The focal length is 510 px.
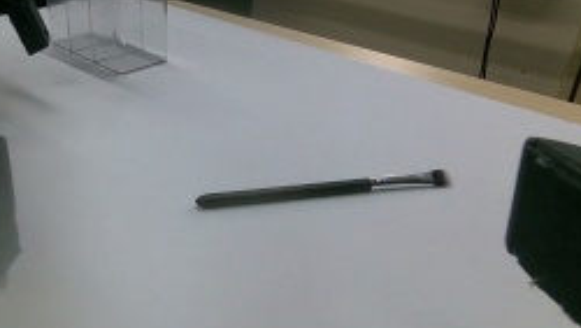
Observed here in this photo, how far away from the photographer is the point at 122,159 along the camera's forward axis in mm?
311

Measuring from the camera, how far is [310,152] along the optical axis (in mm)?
341

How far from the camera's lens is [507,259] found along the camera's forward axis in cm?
26.5

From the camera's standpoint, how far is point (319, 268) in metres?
0.245

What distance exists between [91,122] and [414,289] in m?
0.242

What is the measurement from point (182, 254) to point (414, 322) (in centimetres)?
10.6

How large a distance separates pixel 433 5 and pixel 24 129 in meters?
1.434

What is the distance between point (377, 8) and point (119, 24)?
4.446 feet

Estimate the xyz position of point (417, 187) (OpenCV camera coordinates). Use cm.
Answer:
(7.3, 1.3, 31.5)

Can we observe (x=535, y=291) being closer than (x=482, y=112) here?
Yes

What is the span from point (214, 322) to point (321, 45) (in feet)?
1.473

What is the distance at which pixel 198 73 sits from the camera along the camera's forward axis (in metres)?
0.449

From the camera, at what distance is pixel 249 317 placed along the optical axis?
0.707 feet

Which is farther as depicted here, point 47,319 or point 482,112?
point 482,112

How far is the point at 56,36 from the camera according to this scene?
46.8cm

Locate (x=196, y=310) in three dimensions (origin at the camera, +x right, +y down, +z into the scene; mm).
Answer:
(-40, 61, 215)

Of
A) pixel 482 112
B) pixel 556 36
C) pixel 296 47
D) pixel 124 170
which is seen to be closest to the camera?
pixel 124 170

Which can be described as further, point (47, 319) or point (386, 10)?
point (386, 10)

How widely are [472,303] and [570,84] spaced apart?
1420 mm

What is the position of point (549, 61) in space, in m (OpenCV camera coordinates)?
(0.690, -0.281, 1.461)

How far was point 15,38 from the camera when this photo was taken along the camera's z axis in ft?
1.629

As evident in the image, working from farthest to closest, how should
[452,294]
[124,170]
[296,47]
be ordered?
1. [296,47]
2. [124,170]
3. [452,294]

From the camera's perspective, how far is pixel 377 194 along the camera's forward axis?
1.005 feet
